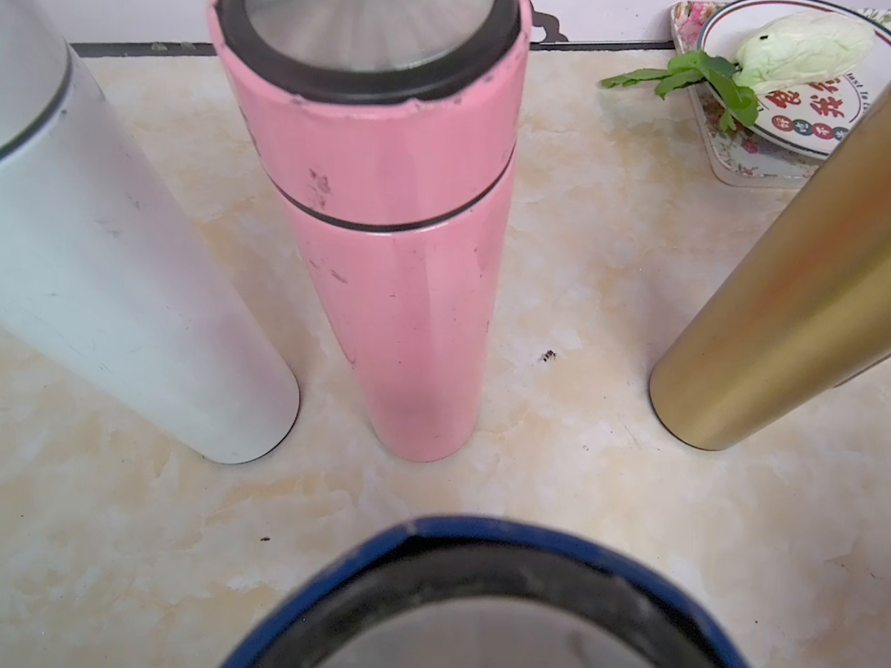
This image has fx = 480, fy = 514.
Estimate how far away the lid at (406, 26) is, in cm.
8.7
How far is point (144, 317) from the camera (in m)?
0.155
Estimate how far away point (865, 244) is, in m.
0.149
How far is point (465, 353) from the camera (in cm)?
17.1
